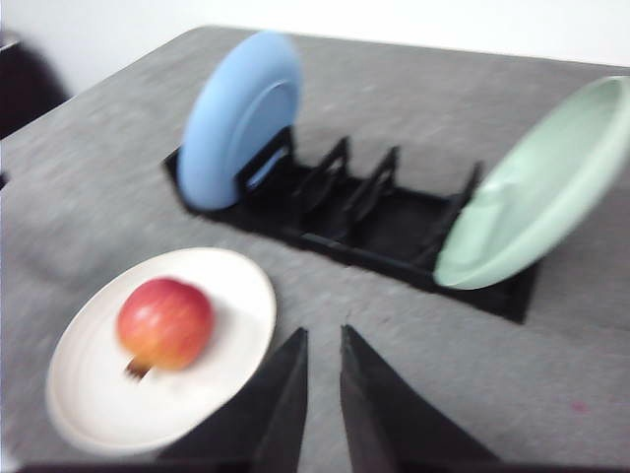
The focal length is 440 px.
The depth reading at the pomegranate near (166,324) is 363 millimetres.
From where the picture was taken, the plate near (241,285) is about 444 millimetres away.
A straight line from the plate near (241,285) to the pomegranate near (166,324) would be 96 millimetres long.
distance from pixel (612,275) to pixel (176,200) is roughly 497 millimetres
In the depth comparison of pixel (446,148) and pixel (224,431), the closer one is pixel (224,431).
